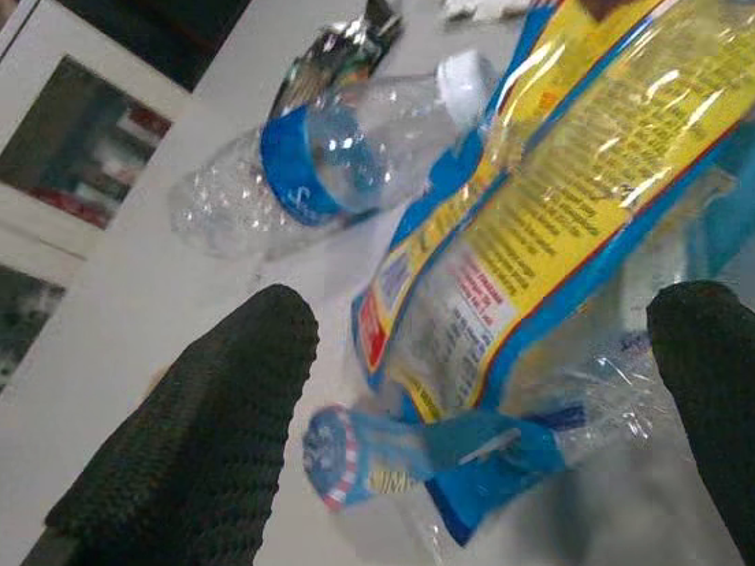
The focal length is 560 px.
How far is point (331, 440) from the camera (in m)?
0.168
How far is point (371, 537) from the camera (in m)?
0.161
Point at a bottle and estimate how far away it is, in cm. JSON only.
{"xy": [349, 155], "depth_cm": 21.2}
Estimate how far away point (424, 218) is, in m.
0.177
